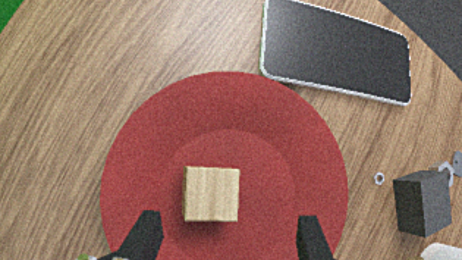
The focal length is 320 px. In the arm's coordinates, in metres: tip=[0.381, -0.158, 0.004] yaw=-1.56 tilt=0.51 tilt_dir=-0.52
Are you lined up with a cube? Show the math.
Cube: pixel (210, 194)
Spot straight below the gripper: (214, 213)
Error right in the picture ~ -0.003 m
Error up in the picture ~ 0.011 m
Picture right, in the arm's axes = (cos(yaw), sin(yaw)) = (cos(-1.56), sin(-1.56)) = (0.011, -1.000)
Picture up, in the arm's axes = (-sin(yaw), cos(yaw)) = (1.000, 0.011)
Move = error right * picture right + error up * picture up = -0.003 * (0.011, -1.000) + 0.011 * (1.000, 0.011) = (0.011, 0.003) m
Goal = tip + move = (0.381, -0.158) + (0.011, 0.003) = (0.392, -0.155) m
Distance to move = sqrt(0.011**2 + 0.003**2) = 0.011 m
Lined up (within 0.02 m)? 0.011 < 0.02, so yes
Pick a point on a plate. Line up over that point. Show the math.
Plate: pixel (270, 201)
Spot straight below the gripper: (214, 213)
Error right in the picture ~ 0.046 m
Error up in the picture ~ 0.003 m
Picture right, in the arm's axes = (cos(yaw), sin(yaw)) = (cos(-1.56), sin(-1.56)) = (0.011, -1.000)
Picture up, in the arm's axes = (-sin(yaw), cos(yaw)) = (1.000, 0.011)
Move = error right * picture right + error up * picture up = 0.046 * (0.011, -1.000) + 0.003 * (1.000, 0.011) = (0.004, -0.046) m
Goal = tip + move = (0.381, -0.158) + (0.004, -0.046) = (0.385, -0.204) m
Distance to move = sqrt(0.004**2 + (-0.046)**2) = 0.046 m
Lined up to begin with (within 0.02 m)? 0.046 >= 0.02, so no
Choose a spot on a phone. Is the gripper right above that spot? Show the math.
Phone: pixel (333, 52)
Spot straight below the gripper: (214, 213)
Error right in the picture ~ 0.096 m
Error up in the picture ~ 0.120 m
Picture right, in the arm's axes = (cos(yaw), sin(yaw)) = (cos(-1.56), sin(-1.56)) = (0.011, -1.000)
Picture up, in the arm's axes = (-sin(yaw), cos(yaw)) = (1.000, 0.011)
Move = error right * picture right + error up * picture up = 0.096 * (0.011, -1.000) + 0.120 * (1.000, 0.011) = (0.121, -0.095) m
Goal = tip + move = (0.381, -0.158) + (0.121, -0.095) = (0.502, -0.253) m
Distance to move = sqrt(0.121**2 + (-0.095)**2) = 0.154 m
Lined up (within 0.02 m)? 0.154 >= 0.02, so no
